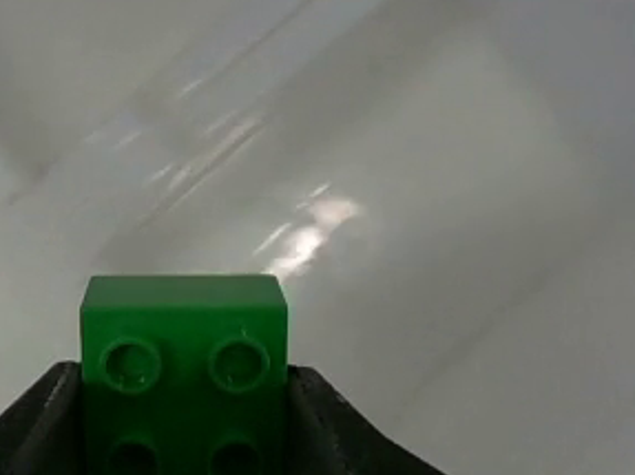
(1) Work out how far the spot at pixel (136, 447) is from the camera's viewpoint.
Solution: Approximately 13.1 cm.
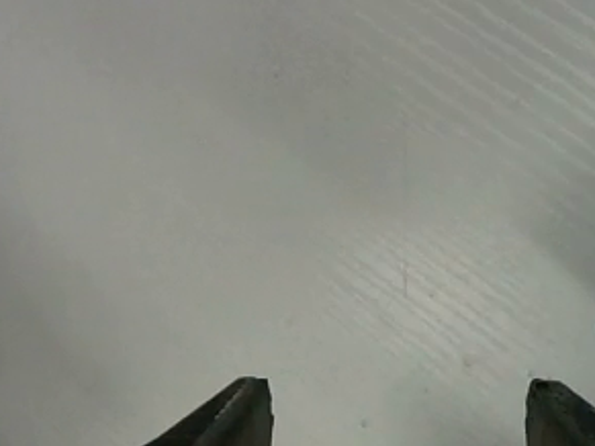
(2) Work out how far the spot at pixel (129, 258) is from the camera's viewpoint.
Solution: Approximately 26.6 cm.
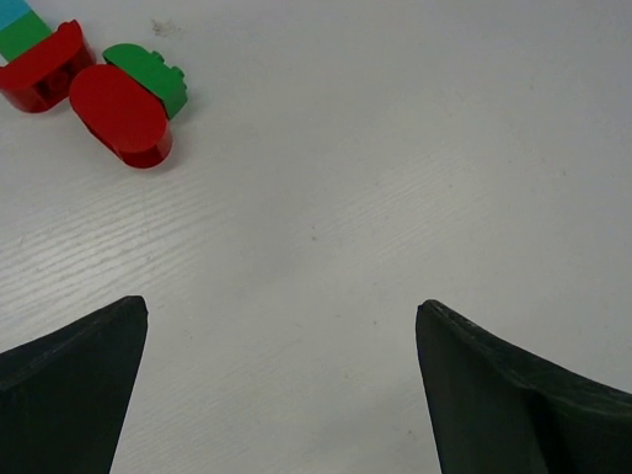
(3) Work out how far the spot at pixel (202, 309) is from the camera's viewpoint.
Solution: Approximately 29.8 cm.
